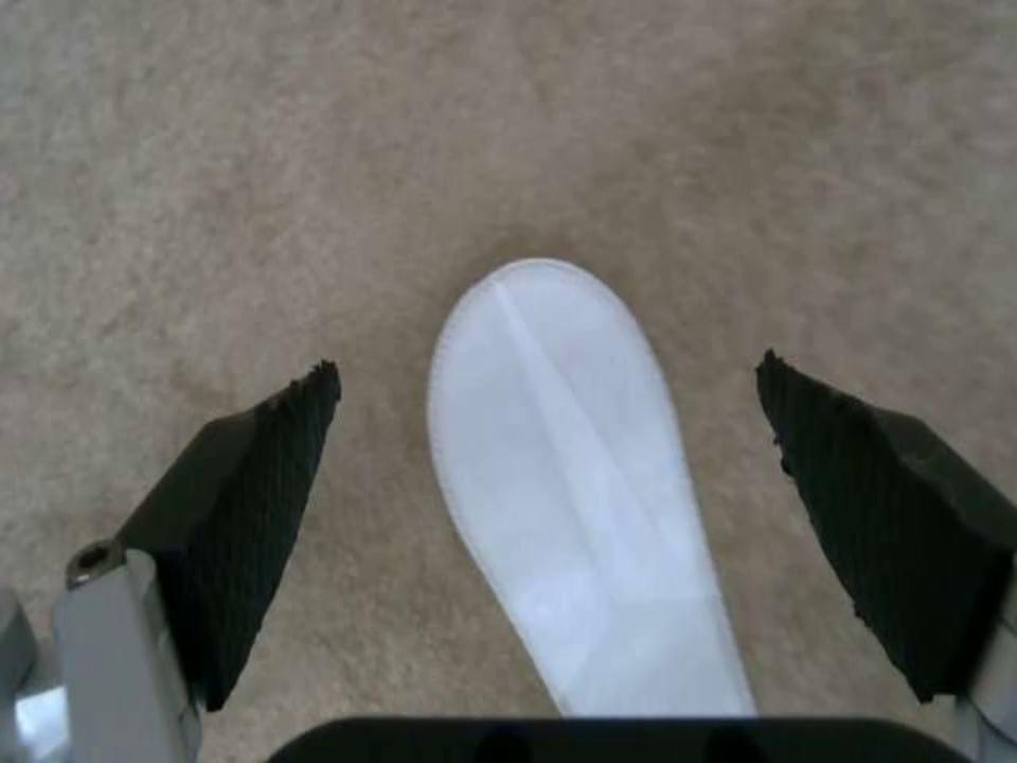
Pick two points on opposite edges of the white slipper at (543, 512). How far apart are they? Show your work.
Actual size ~ 11.7 cm
Opposite edges: (461, 535), (689, 473)
Size in pixels = sqrt((689 - 461)**2 + (535 - 473)**2) = 236 px
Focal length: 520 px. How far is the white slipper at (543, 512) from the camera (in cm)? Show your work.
Distance from the camera = focal length * actual size / size in pixels = 520 * 11.7 / 236 = 25.8 cm
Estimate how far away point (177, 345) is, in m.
0.26
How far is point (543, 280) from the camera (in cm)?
24.2
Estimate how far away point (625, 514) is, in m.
0.26
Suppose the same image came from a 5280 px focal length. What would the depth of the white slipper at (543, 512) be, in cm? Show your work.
Distance from the camera = focal length * actual size / size in pixels = 5280 * 11.7 / 236 = 261.8 cm
